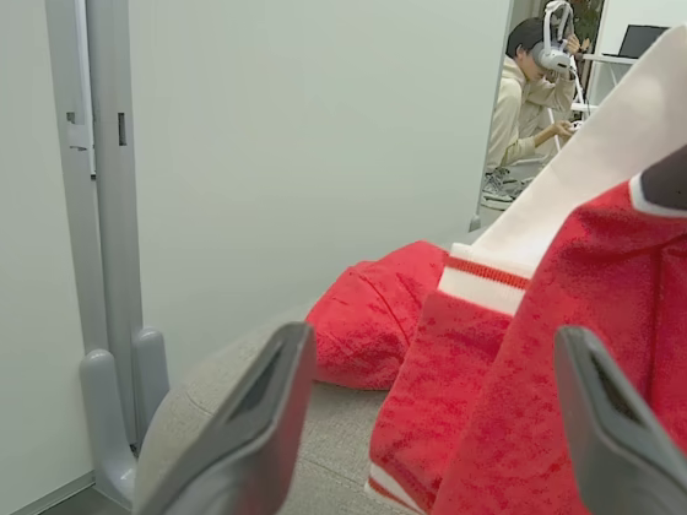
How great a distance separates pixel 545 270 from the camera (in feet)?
0.524

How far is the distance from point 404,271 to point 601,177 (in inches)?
11.21

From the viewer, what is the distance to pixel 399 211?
1.203m

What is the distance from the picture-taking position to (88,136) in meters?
0.672

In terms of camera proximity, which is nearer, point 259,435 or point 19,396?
point 259,435

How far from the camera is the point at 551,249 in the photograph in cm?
15.9

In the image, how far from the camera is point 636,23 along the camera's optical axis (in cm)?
374.5

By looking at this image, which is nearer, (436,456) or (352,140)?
(436,456)

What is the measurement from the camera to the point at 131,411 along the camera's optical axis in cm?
78.7

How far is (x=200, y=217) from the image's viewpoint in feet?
2.662

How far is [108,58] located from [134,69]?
1.17 inches

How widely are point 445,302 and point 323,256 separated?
2.836 feet

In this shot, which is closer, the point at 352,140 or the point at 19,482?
the point at 19,482

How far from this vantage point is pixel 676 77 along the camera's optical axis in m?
0.150

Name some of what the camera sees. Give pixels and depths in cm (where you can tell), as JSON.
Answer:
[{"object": "person", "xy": [531, 92]}, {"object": "jersey", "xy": [685, 380], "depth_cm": 15.3}]

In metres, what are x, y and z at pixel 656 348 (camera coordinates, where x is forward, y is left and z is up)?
(0.160, -0.089, -0.026)

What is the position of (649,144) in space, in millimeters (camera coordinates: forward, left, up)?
(156, -83, 31)

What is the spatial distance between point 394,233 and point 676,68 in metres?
1.065
